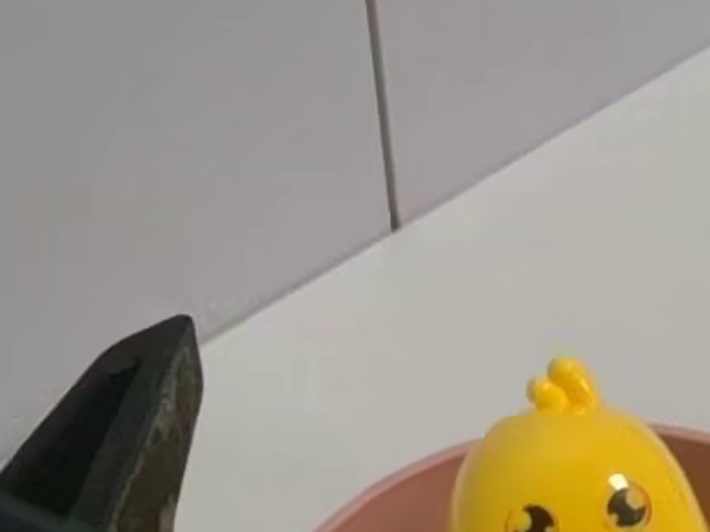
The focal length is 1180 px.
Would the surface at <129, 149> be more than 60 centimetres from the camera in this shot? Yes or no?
no
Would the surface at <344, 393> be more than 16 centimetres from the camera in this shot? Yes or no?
yes
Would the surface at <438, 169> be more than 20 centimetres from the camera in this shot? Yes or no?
yes
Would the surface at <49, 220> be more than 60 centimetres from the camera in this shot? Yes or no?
no
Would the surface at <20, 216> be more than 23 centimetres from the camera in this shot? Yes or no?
yes
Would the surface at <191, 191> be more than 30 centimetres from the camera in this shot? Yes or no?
yes
